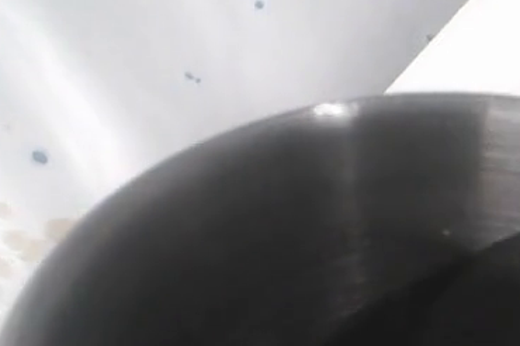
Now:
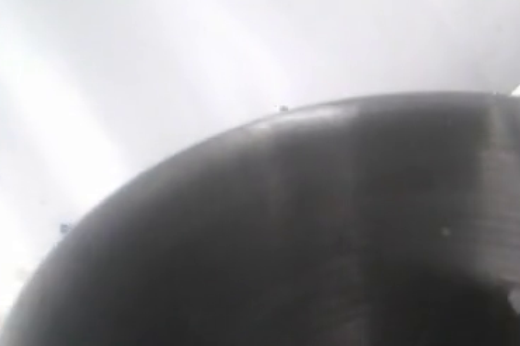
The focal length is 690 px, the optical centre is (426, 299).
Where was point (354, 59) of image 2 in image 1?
out of view
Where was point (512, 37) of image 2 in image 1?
out of view
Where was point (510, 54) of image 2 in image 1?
out of view
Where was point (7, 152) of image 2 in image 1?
out of view
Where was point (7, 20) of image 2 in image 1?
out of view
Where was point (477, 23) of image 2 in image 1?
out of view
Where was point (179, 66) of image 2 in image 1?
out of view
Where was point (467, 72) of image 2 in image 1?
out of view
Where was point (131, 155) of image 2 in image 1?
[88, 66]
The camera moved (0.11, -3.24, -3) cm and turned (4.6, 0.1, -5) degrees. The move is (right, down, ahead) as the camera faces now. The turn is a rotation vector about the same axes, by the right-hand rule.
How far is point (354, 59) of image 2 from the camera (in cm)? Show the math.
Same point in image 1: out of view, so can't triangulate
Depth by eye ≈ 52.9 cm
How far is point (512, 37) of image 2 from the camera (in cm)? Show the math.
Same point in image 1: out of view, so can't triangulate
Depth by eye ≈ 56.6 cm
